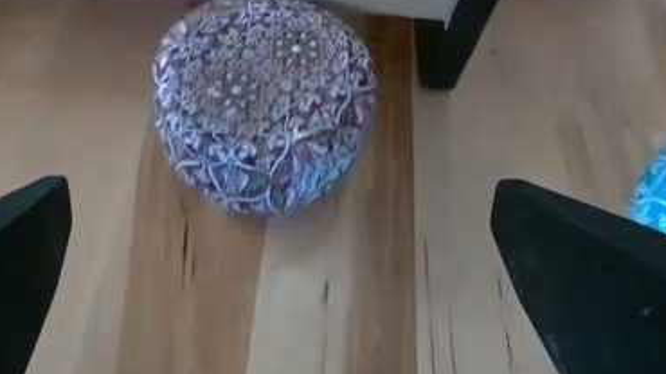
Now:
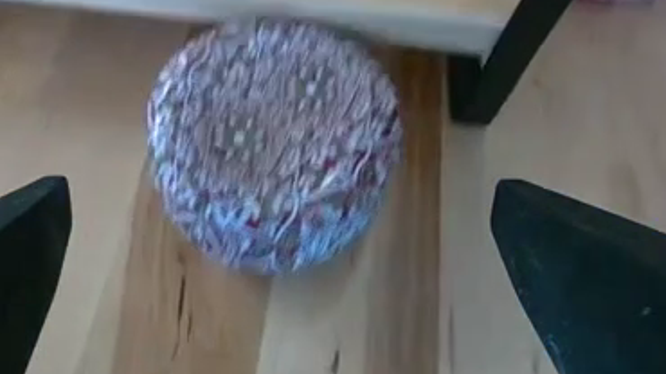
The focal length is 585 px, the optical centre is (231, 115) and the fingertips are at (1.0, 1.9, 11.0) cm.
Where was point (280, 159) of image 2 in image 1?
[272, 105]
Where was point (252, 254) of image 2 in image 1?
[250, 191]
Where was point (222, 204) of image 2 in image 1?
[223, 144]
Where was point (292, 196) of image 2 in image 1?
[284, 135]
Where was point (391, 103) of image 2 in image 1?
[366, 59]
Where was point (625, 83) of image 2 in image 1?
[571, 52]
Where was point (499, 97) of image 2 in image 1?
[460, 61]
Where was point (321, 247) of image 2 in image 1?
[310, 182]
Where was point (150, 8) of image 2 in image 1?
out of view
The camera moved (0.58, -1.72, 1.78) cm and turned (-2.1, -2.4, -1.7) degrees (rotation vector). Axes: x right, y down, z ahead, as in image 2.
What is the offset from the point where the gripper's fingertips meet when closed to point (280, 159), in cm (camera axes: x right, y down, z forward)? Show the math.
In image 1: (272, 105)
Lens distortion: small
Corrected for the turn = (272, 105) rotated by (2.1, 2.4, 1.7) degrees = (297, 85)
Shift in y = 85 - 159 = -74 px
Pixels from centre = 85 - 115 = -30 px
Depth = (focal length * move down - pixels from centre * move ahead) / shift = (585 * (-1.72) - (-30) * 1.78) / (-74) = (-1006.2 - (-53.4)) / (-74) = -952.8 / (-74) = 12.9 cm
Right of the camera = (x - centre x) * depth / focal length = (280 - 231) * 12.9 / 585 = 1.1 cm
Down from the camera = (y - centre y) * depth / focal length = (159 - 115) * 12.9 / 585 = 1.0 cm
Offset = (right, down, depth) - fingertips = (1.1, 1.0, 12.9) - (1.0, 1.9, 11.0) = (0.1, -0.9, 1.9) cm
Between the fingers? no
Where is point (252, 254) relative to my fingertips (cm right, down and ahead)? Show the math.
In image 1: (250, 191)
Lens distortion: small
Corrected for the turn = (250, 191) rotated by (2.1, 2.4, 1.7) degrees = (273, 170)
Shift in y = 170 - 254 = -84 px
Pixels from centre = 170 - 115 = 55 px
Depth = (focal length * move down - pixels from centre * move ahead) / shift = (585 * (-1.72) - 55 * 1.78) / (-84) = (-1006.2 - 97.9) / (-84) = -1104.1 / (-84) = 13.1 cm
Right of the camera = (x - centre x) * depth / focal length = (252 - 231) * 13.1 / 585 = 0.5 cm
Down from the camera = (y - centre y) * depth / focal length = (254 - 115) * 13.1 / 585 = 3.1 cm
Offset = (right, down, depth) - fingertips = (0.5, 3.1, 13.1) - (1.0, 1.9, 11.0) = (-0.5, 1.2, 2.1) cm
Between the fingers? no
